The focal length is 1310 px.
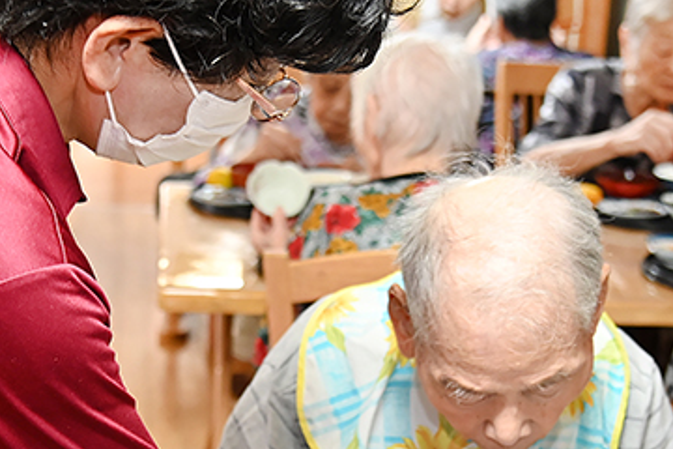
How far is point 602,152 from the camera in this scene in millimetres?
3668

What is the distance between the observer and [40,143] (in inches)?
39.4

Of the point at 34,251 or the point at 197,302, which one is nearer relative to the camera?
the point at 34,251

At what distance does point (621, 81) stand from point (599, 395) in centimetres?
257

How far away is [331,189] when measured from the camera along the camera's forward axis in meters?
2.62

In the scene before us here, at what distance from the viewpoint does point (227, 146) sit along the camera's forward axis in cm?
413

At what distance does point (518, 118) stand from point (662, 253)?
5.49ft

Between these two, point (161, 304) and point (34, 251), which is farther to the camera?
point (161, 304)

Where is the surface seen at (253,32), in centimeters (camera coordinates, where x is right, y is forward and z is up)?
(-6, 100, 14)

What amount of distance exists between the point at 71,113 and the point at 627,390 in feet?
2.50

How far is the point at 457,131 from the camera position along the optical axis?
270cm

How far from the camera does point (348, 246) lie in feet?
8.37

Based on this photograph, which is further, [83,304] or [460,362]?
[460,362]

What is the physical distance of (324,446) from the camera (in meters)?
1.51

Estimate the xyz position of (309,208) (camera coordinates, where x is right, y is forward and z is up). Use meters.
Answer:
(-0.05, 2.62, 0.03)

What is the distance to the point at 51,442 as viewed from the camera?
0.92 meters

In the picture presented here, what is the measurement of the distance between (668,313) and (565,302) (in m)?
1.34

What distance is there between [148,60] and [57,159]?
11 cm

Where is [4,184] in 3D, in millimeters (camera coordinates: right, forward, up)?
(-232, 912, 28)

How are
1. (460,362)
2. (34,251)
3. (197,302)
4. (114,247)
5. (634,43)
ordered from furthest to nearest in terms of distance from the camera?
1. (114,247)
2. (634,43)
3. (197,302)
4. (460,362)
5. (34,251)

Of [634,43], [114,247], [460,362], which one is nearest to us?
[460,362]

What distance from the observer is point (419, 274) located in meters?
1.35

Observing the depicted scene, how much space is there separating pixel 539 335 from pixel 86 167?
6.19 m
